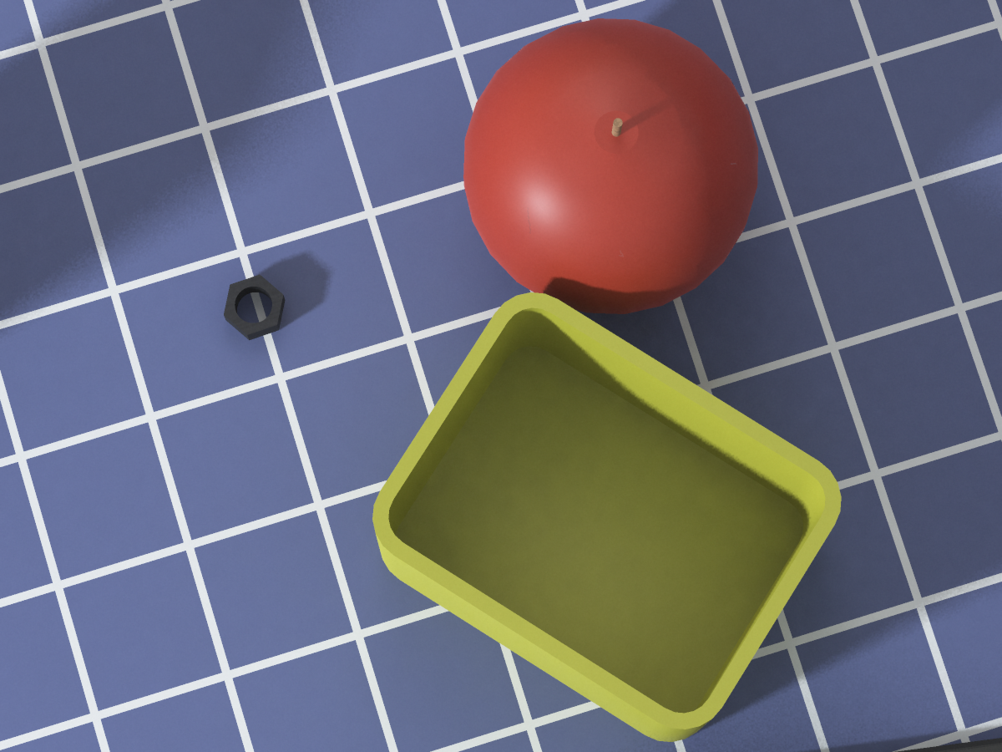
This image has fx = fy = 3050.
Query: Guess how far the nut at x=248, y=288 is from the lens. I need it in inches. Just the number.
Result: 35.3
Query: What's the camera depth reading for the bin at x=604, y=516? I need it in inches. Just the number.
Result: 35.0
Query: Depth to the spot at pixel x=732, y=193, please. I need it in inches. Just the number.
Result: 33.3
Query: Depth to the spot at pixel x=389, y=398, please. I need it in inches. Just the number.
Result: 35.3
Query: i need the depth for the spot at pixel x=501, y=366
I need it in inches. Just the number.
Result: 35.3
